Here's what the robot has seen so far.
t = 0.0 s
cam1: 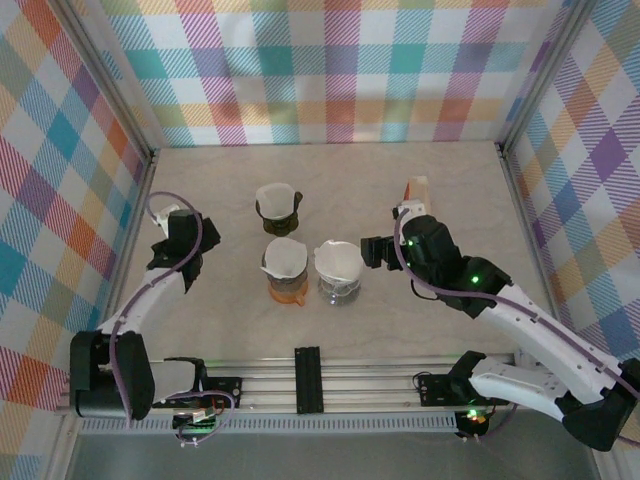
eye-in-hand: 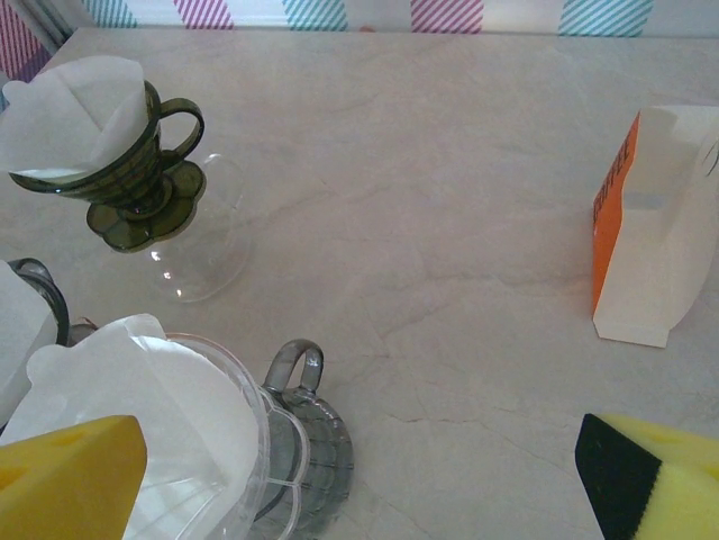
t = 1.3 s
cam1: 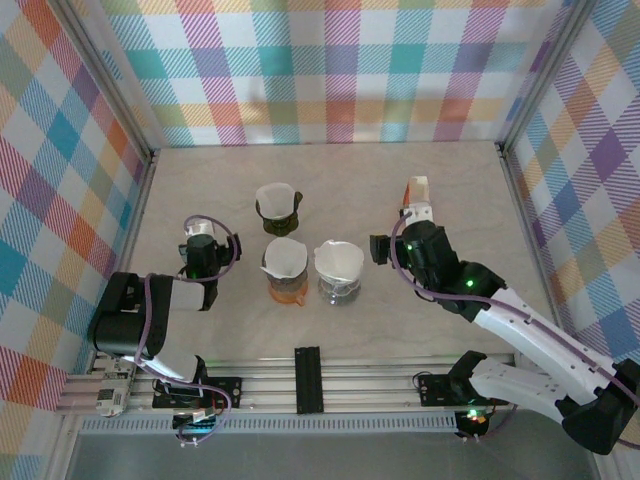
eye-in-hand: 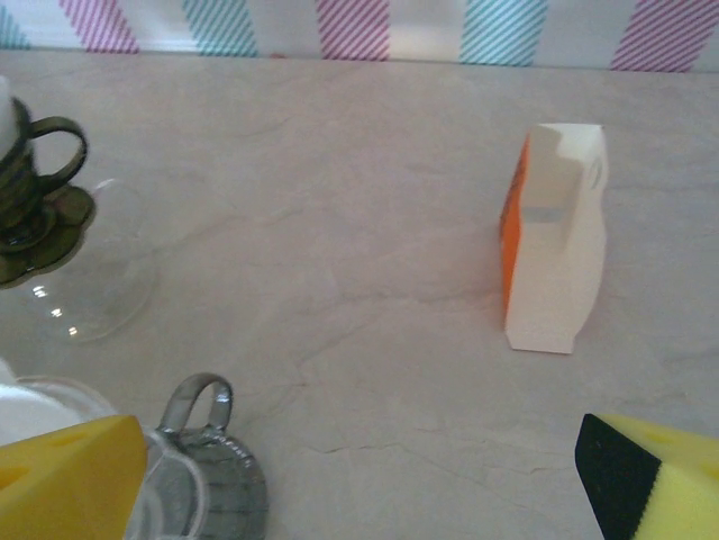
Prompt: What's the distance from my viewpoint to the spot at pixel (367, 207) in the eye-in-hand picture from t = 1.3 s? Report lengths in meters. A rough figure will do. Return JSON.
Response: {"value_m": 0.43}

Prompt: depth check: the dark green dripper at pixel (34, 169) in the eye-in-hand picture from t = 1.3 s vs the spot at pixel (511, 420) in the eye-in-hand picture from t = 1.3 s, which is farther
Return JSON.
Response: {"value": "spot at pixel (511, 420) in the eye-in-hand picture from t = 1.3 s"}

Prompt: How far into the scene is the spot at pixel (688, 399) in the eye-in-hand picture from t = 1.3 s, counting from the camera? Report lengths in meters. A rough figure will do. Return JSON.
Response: {"value_m": 0.31}

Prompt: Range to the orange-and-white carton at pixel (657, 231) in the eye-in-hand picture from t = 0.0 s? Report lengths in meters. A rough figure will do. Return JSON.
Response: {"value_m": 0.37}

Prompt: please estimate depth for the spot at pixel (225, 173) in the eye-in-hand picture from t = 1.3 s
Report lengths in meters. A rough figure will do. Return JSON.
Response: {"value_m": 0.47}

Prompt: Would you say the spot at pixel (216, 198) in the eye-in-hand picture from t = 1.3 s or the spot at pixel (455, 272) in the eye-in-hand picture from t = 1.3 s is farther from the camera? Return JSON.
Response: {"value": "spot at pixel (216, 198) in the eye-in-hand picture from t = 1.3 s"}

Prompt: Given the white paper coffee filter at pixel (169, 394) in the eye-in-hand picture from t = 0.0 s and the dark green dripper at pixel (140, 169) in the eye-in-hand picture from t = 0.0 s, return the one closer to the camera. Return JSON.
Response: {"value": "white paper coffee filter"}

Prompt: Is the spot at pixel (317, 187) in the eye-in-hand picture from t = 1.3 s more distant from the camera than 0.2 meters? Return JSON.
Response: {"value": true}

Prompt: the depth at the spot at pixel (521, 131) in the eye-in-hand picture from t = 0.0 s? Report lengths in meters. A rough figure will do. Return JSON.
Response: {"value_m": 0.45}

